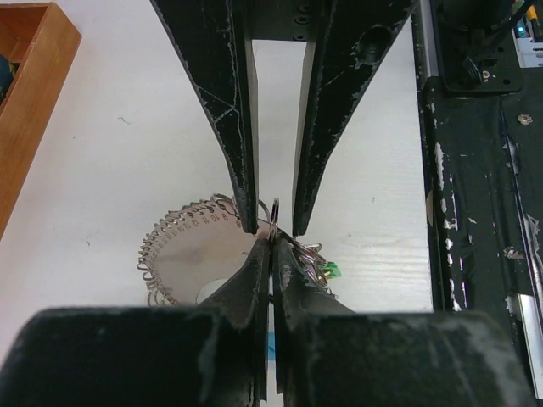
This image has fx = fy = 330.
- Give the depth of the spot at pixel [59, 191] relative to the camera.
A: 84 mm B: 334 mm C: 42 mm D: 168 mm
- B: 334 mm
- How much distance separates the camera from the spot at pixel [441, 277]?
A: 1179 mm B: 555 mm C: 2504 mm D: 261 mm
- D: 261 mm
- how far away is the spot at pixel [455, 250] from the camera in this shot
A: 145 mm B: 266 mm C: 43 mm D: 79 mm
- B: 266 mm
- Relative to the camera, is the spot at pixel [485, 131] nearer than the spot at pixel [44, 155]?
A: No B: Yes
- B: Yes
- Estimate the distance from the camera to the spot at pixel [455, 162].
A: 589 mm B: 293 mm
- B: 293 mm
